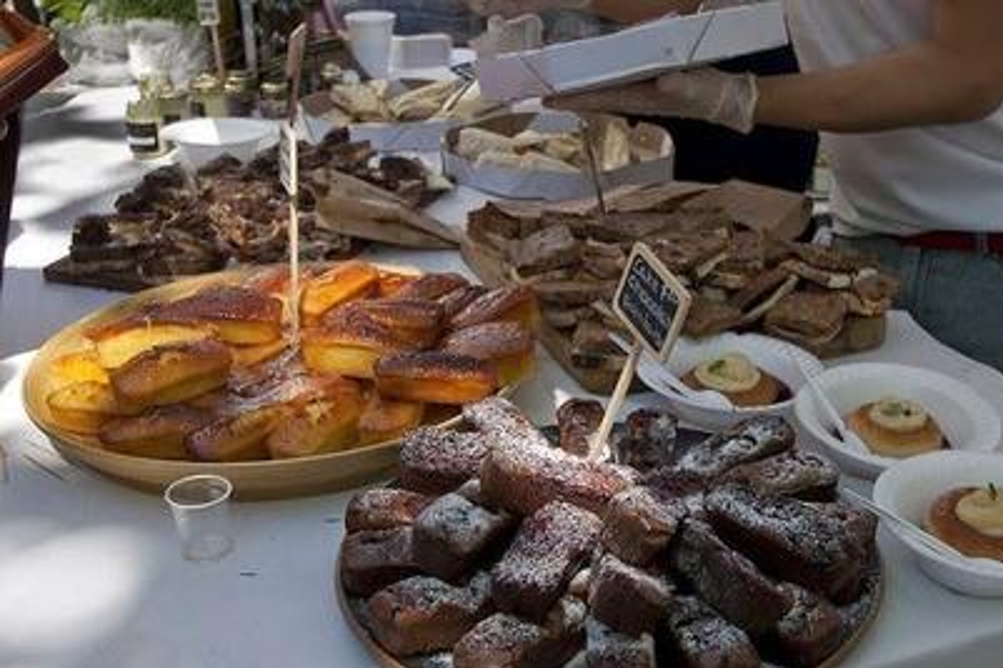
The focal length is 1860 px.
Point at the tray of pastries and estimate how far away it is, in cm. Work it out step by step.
Pixel: (606, 569)
Edges: (341, 569), (881, 574)
Size in the image = √((881 - 341)² + (574 - 569)²) = 540 px
Physical size ≈ 38.3 cm
Distance from the camera = focal length · physical size / size in the image = 1860 · 38.3 / 540 = 131.9 cm
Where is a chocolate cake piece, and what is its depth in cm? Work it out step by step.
Pixel: (794, 539)
Edges: (706, 504), (864, 564)
Size in the image = √((864 - 706)² + (564 - 504)²) = 169 px
Physical size ≈ 12.1 cm
Distance from the camera = focal length · physical size / size in the image = 1860 · 12.1 / 169 = 133.2 cm
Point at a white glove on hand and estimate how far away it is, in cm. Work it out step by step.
Pixel: (679, 98)
Edges: (546, 101), (756, 98)
Size in the image = √((756 - 546)² + (101 - 98)²) = 210 px
Physical size ≈ 21.1 cm
Distance from the camera = focal length · physical size / size in the image = 1860 · 21.1 / 210 = 186.9 cm
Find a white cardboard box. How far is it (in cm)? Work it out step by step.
Pixel: (551, 178)
Edges: (443, 163), (671, 161)
Size in the image = √((671 - 443)² + (163 - 161)²) = 228 px
Physical size ≈ 28.0 cm
Distance from the camera = focal length · physical size / size in the image = 1860 · 28.0 / 228 = 228.4 cm
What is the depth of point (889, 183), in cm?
202.6
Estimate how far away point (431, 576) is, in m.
1.335
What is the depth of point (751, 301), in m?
1.834
